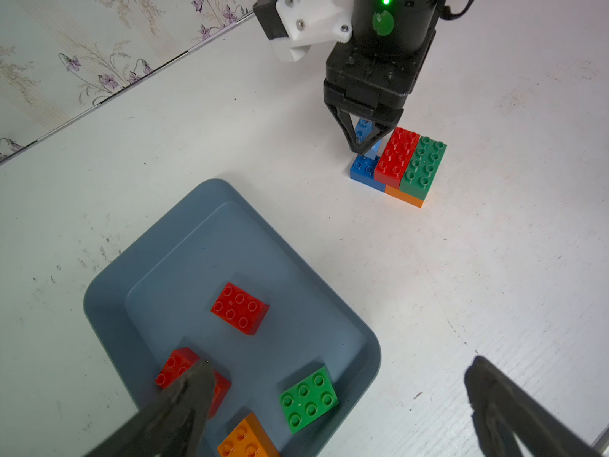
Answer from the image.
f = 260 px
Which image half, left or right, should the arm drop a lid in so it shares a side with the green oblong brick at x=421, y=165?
right
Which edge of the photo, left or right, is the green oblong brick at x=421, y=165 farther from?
left
